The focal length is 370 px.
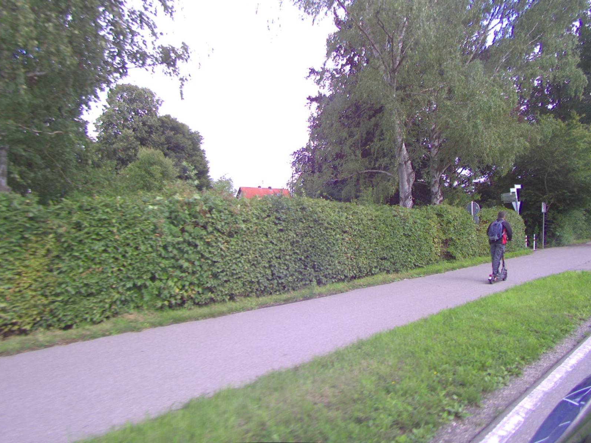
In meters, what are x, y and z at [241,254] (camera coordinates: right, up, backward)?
(-1.20, -0.71, -8.12)

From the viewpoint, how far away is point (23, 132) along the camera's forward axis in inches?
265

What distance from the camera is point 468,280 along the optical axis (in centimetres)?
1118

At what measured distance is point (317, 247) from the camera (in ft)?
31.5

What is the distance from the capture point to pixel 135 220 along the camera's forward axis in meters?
6.70

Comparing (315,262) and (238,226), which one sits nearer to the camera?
(238,226)

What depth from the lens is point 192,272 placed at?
7.46 m

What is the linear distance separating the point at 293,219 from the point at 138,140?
4624 centimetres

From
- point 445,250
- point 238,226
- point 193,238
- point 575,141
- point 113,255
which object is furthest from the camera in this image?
point 575,141

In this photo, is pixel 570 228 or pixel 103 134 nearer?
pixel 570 228

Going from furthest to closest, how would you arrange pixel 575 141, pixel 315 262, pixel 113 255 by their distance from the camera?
pixel 575 141 > pixel 315 262 > pixel 113 255

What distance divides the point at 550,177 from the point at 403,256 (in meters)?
18.7

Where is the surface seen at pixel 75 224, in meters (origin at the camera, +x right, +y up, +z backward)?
(-3.83, -0.05, -6.22)

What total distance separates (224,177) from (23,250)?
226 inches

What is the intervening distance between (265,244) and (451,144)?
13134mm

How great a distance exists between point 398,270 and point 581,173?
20.9m

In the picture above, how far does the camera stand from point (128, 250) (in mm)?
6503

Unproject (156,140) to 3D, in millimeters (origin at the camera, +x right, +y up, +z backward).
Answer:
(-19033, 10704, -49180)

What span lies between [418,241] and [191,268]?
346 inches

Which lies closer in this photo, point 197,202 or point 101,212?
point 101,212

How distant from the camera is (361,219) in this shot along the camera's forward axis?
1109 cm

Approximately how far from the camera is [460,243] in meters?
15.9

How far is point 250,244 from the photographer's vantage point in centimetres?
814
